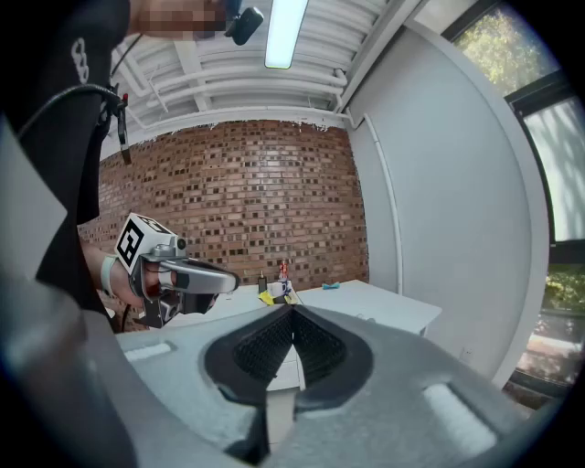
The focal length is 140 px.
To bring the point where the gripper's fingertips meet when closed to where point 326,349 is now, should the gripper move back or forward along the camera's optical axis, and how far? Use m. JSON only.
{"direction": "back", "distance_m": 0.041}

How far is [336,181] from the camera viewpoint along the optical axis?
4.396ft

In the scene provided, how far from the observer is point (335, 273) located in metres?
1.26

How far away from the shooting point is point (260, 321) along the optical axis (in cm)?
8.1

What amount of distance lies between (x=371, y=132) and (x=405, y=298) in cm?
142.9

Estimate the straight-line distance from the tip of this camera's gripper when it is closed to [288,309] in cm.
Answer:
0.9

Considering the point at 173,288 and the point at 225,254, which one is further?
the point at 225,254

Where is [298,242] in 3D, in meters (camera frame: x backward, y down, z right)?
(-1.215, 0.082, 0.039)

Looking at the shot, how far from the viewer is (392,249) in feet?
3.39

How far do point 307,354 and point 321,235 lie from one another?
47.45 inches

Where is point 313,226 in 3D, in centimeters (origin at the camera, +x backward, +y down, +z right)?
(-125.4, -6.5, 18.2)

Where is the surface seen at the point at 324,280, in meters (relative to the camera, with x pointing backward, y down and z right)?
(-1.237, 0.436, 0.279)

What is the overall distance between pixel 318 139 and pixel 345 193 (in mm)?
677

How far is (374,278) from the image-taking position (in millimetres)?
1254

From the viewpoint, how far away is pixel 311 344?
8.0 centimetres

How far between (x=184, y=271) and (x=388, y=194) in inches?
52.00

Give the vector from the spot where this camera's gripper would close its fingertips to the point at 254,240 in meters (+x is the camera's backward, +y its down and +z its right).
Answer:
(-1.033, 0.010, -0.325)

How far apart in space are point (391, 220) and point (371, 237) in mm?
301

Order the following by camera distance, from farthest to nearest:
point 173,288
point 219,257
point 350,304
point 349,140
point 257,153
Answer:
point 349,140
point 257,153
point 219,257
point 350,304
point 173,288

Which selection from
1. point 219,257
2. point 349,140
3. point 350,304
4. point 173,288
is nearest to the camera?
point 173,288

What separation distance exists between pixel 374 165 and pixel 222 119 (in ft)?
5.36

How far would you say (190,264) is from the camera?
7.18 inches

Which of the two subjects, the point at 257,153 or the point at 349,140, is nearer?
the point at 257,153

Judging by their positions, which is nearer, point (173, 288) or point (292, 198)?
point (173, 288)

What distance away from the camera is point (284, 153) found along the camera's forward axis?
4.117 ft

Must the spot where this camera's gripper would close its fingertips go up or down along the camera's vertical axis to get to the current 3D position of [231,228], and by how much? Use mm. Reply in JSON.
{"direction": "up", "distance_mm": 98}

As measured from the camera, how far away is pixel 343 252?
50.80 inches
